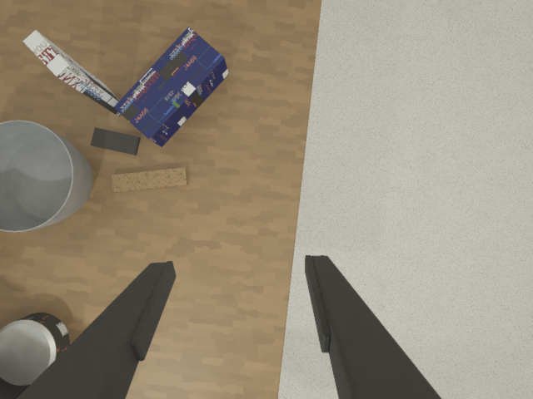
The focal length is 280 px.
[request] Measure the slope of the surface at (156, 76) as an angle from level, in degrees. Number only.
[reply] 0
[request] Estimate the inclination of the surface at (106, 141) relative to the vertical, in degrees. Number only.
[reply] 90
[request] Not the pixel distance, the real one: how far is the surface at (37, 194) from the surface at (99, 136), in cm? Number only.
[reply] 12.0
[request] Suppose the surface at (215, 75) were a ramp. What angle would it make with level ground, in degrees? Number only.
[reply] 89
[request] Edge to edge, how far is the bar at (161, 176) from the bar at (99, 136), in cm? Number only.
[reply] 2.6
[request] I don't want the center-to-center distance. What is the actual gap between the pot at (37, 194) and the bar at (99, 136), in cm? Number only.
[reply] 1.6
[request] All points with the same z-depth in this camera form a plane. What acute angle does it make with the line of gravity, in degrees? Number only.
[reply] 88
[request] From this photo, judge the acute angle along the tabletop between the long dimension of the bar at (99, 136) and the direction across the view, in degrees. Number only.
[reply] 12
